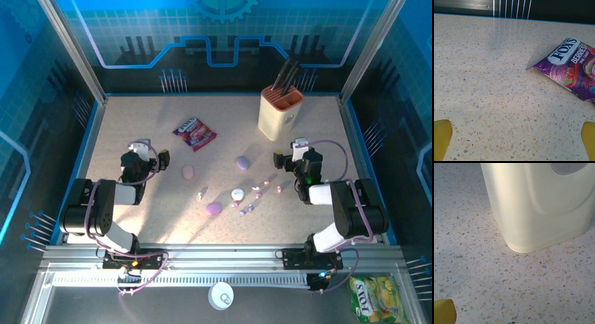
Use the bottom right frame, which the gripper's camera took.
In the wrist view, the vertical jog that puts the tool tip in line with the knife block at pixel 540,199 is 35 mm up.
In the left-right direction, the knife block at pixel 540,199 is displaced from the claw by 2 mm to the left.
